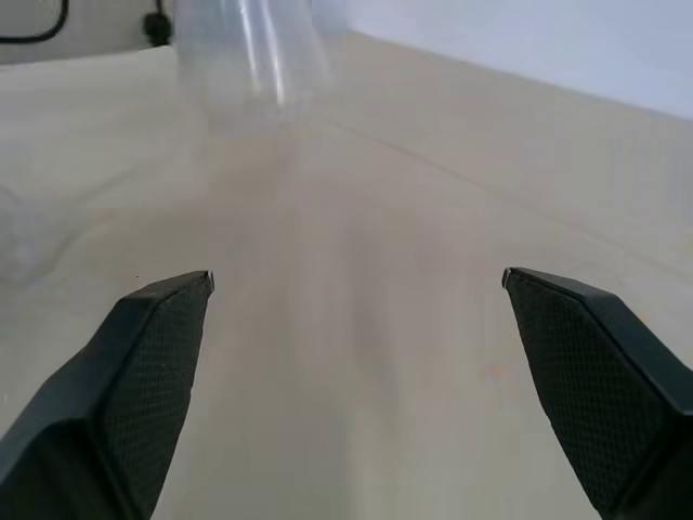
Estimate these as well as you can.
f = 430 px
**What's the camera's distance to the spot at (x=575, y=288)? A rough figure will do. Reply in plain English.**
The spot at (x=575, y=288) sits about 8 cm away.

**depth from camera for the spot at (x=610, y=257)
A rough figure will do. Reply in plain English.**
Depth: 29 cm.

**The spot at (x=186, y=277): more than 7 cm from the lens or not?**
yes

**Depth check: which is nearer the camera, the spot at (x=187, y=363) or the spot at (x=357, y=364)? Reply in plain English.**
The spot at (x=187, y=363) is nearer the lens.

